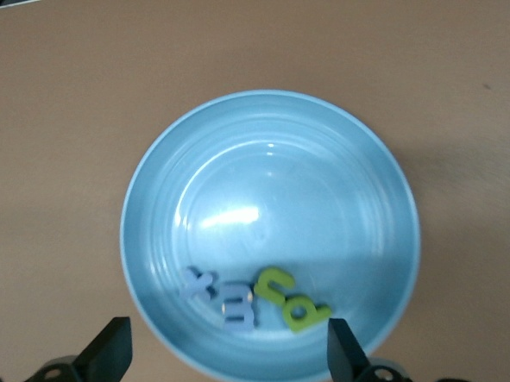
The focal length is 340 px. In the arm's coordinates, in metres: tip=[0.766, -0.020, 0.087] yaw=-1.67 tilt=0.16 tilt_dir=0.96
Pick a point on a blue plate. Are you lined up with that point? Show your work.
Blue plate: pixel (269, 155)
Going straight down, the gripper lands at: (251, 295)
Offset right in the image ≈ 0.015 m
Offset up in the image ≈ 0.100 m
Image right, in the arm's axes = (cos(yaw), sin(yaw)) = (cos(-1.67), sin(-1.67)) = (-0.099, -0.995)
Image up, in the arm's axes = (-sin(yaw), cos(yaw)) = (0.995, -0.099)
Move = offset right × image right + offset up × image up = 0.015 × (-0.099, -0.995) + 0.100 × (0.995, -0.099) = (0.098, -0.025) m
Goal = tip + move = (0.766, -0.020) + (0.098, -0.025) = (0.864, -0.045) m
Distance to move = √(0.098² + (-0.025)²) = 0.101 m
Lined up (within 0.02 m)? 0.101 ≥ 0.02, so no
